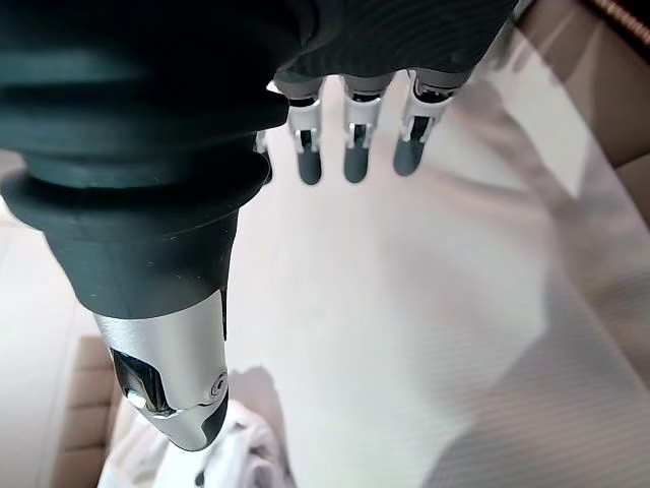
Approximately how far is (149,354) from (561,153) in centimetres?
38.3

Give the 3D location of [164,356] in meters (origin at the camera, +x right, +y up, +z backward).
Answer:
(-0.032, -0.021, -0.071)

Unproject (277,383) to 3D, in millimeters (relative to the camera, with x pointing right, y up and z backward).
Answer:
(-30, -114, -298)

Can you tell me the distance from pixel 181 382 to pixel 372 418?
186 mm

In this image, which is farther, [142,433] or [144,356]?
[142,433]

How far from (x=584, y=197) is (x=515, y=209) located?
6.2cm

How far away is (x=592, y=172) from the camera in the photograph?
0.29m

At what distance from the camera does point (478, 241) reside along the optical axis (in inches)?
10.09

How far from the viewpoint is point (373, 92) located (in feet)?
0.47

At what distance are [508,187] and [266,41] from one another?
0.32 meters

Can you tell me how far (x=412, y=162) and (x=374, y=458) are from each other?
19.3 centimetres

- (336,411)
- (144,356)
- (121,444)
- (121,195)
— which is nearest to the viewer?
(121,195)

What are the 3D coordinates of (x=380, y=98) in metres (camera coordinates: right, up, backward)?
(0.033, 0.077, -0.154)

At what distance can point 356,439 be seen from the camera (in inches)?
9.04

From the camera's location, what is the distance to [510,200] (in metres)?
0.29

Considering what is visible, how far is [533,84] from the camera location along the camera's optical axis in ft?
1.13

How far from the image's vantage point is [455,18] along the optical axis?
0.223ft

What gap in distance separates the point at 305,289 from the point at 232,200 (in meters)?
0.25

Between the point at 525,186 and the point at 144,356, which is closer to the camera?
the point at 144,356

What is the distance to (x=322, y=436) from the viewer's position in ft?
0.82

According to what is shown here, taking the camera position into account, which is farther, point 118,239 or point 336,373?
point 336,373

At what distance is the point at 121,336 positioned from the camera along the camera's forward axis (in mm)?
67

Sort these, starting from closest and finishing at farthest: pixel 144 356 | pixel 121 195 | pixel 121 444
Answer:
1. pixel 121 195
2. pixel 144 356
3. pixel 121 444
